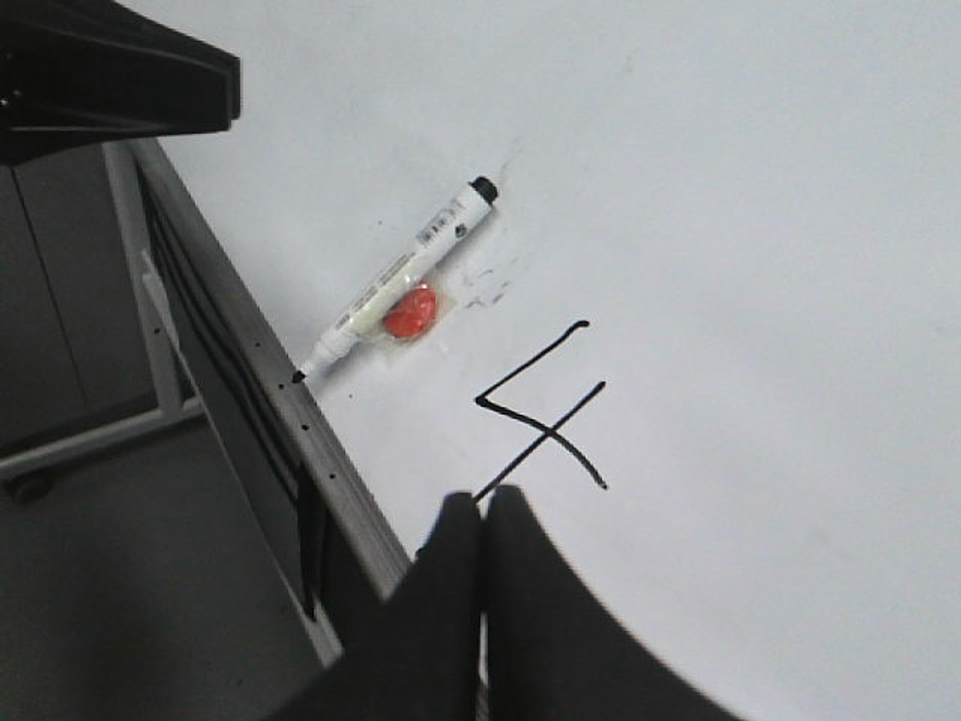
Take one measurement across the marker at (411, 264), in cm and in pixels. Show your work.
Actual size ≈ 14.1 cm
Endpoints: (298, 382), (491, 183)
Apparent size = √((491 − 298)² + (382 − 183)²) = 277 px
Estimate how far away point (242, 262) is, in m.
0.426
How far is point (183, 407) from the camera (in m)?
1.336
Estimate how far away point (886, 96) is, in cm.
27.2
